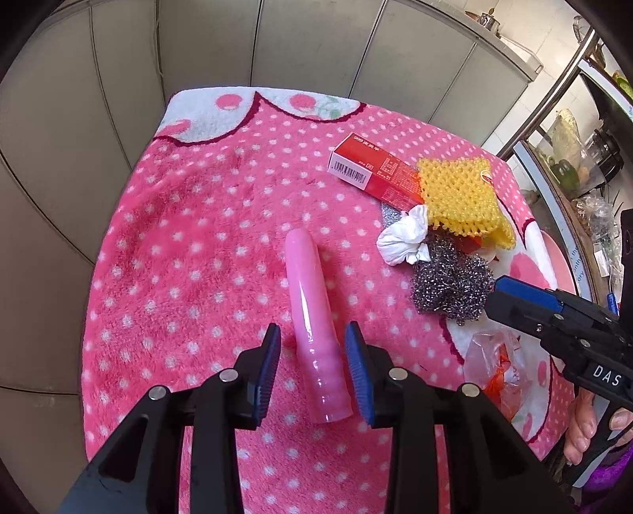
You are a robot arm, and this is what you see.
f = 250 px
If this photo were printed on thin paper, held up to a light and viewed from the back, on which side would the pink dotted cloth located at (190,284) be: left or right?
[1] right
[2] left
[1] right
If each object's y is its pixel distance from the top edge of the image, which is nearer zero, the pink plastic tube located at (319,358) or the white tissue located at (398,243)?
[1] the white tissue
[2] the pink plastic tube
[1] the white tissue
